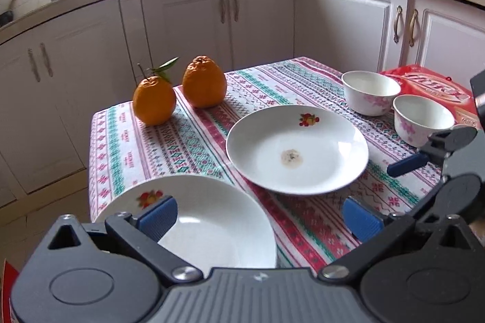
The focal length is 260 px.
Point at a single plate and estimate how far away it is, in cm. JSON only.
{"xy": [298, 147], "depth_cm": 36.2}
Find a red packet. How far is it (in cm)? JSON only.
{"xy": [431, 86], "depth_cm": 56.6}
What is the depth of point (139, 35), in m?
0.880
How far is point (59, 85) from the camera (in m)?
0.764
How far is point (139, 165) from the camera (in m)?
0.337
